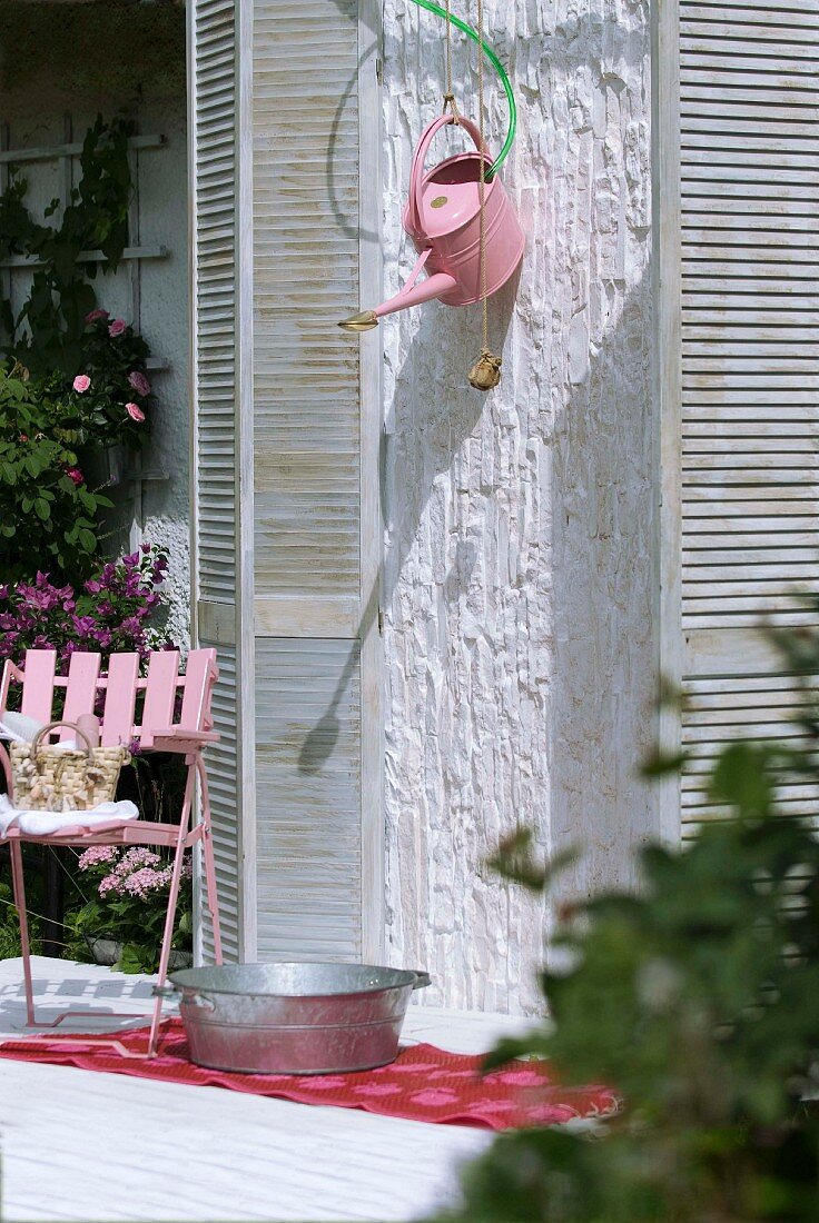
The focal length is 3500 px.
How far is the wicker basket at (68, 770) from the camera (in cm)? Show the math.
Opposite edges: (9, 756), (128, 756)
Actual size ≈ 28.0 cm
Size in the image = 128 - 9 = 119 px
Depth = focal length · actual size / size in the image = 3500 · 28.0 / 119 = 823.5 cm
